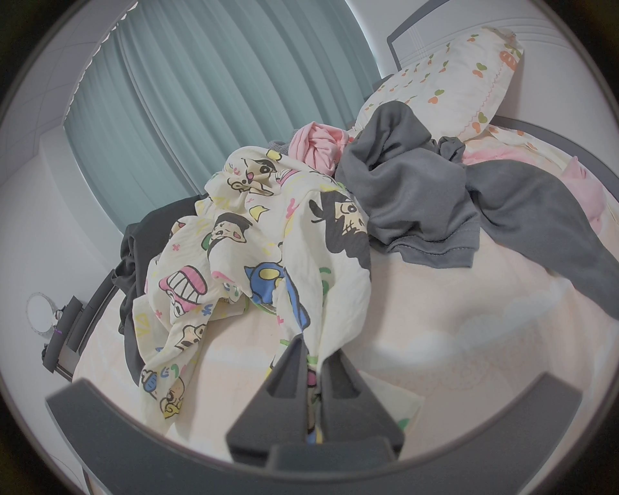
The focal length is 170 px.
distance camera to pixel (230, 141): 1.047 m
pixel (443, 208) distance from viewpoint: 0.085 m
less depth (pixel (239, 175) vs pixel (167, 169)): Pixel (239, 175)
pixel (458, 301) depth: 0.075 m
pixel (251, 103) depth from viewpoint: 0.888 m
pixel (288, 94) distance to camera: 0.863 m
